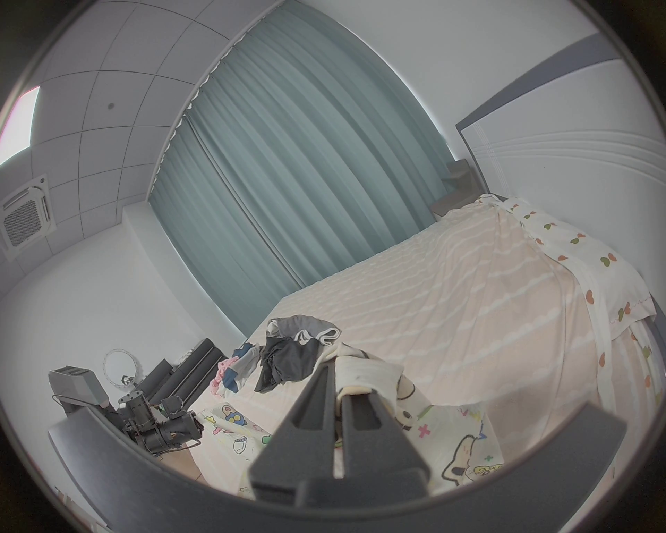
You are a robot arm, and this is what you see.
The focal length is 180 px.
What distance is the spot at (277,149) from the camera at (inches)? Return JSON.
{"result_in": 51.5}
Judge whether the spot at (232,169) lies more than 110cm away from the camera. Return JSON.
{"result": true}
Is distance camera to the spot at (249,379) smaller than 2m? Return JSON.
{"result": true}
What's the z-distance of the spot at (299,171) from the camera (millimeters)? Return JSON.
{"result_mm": 1356}
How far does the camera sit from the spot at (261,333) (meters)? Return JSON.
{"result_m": 1.303}
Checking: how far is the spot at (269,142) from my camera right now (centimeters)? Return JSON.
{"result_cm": 129.0}
